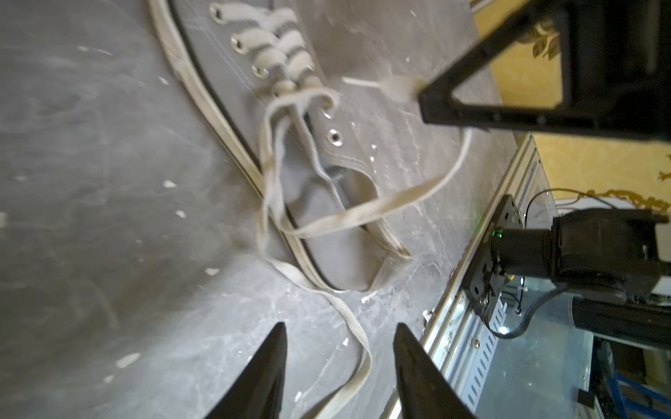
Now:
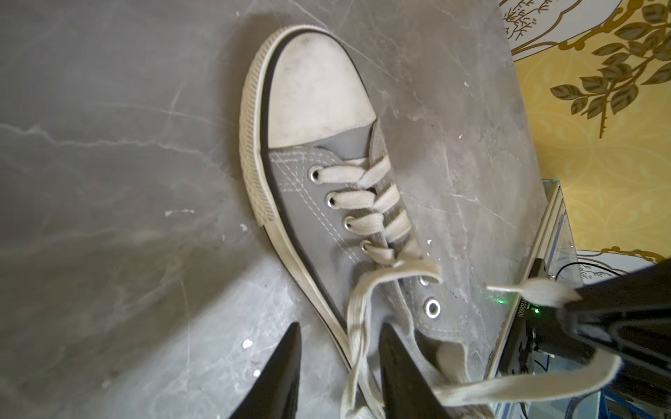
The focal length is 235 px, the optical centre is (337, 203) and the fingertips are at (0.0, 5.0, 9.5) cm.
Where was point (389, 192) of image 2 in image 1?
[290, 35]
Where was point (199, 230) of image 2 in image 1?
[116, 71]
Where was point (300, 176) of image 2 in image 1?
[202, 13]
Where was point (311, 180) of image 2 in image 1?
[214, 19]
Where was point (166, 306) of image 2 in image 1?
[82, 128]
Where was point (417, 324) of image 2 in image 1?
[321, 152]
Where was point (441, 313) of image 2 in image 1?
[344, 143]
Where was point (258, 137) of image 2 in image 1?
out of view
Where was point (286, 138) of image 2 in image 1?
out of view
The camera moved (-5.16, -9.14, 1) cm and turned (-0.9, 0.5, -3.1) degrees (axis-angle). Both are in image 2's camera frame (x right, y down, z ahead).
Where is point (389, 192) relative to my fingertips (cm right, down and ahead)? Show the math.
In image 1: (290, 35)
Lens distortion: small
Corrected for the turn = (290, 35) rotated by (0.9, -0.5, 3.1) degrees = (297, 27)
Disparity in y = 27 − 192 = -165 px
Pixels from centre = 27 − 203 = -176 px
Depth = (focal length × move down − pixels from centre × move ahead) / disparity = (235 × (-9.14) − (-176) × 1) / (-165) = (-2147.9 − (-176)) / (-165) = -1971.9 / (-165) = 12.0 cm
Right of the camera = (x − centre x) × depth / focal length = (389 − 337) × 12.0 / 235 = 2.7 cm
Down from the camera = (y − centre y) × depth / focal length = (192 − 203) × 12.0 / 235 = -0.6 cm
Offset = (right, down, depth) − fingertips = (2.7, -0.6, 12.0) − (0.0, 5.0, 9.5) = (2.7, -5.6, 2.5) cm
Between the fingers? no
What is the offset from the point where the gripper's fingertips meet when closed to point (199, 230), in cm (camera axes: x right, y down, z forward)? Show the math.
In image 1: (116, 71)
Lens distortion: small
Corrected for the turn = (116, 71) rotated by (0.9, -0.5, 3.1) degrees = (118, 53)
Disparity in y = 53 − 230 = -177 px
Pixels from centre = 53 − 203 = -150 px
Depth = (focal length × move down − pixels from centre × move ahead) / disparity = (235 × (-9.14) − (-150) × 1) / (-177) = (-2147.9 − (-150)) / (-177) = -1997.9 / (-177) = 11.3 cm
Right of the camera = (x − centre x) × depth / focal length = (199 − 337) × 11.3 / 235 = -6.6 cm
Down from the camera = (y − centre y) × depth / focal length = (230 − 203) × 11.3 / 235 = 1.3 cm
Offset = (right, down, depth) − fingertips = (-6.6, 1.3, 11.3) − (0.0, 5.0, 9.5) = (-6.6, -3.7, 1.8) cm
Between the fingers? no
